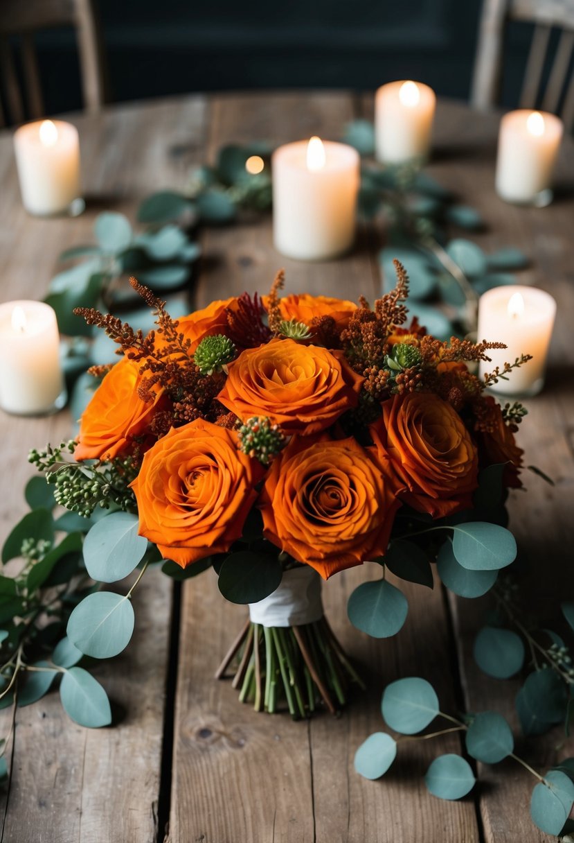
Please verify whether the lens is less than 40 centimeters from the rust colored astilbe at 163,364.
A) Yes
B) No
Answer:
B
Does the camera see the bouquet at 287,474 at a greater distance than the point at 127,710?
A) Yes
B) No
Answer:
B
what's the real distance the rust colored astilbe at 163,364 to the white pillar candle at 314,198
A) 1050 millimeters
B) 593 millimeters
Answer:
B
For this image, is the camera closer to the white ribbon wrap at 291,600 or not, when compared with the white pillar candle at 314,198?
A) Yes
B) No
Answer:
A
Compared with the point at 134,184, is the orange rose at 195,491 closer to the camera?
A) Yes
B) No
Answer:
A
